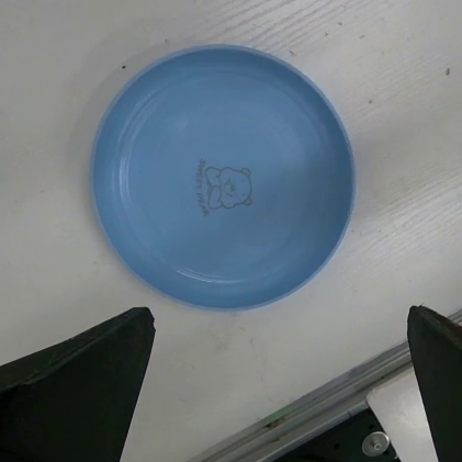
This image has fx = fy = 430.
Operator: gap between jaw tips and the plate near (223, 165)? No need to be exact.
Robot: Roughly 22 centimetres
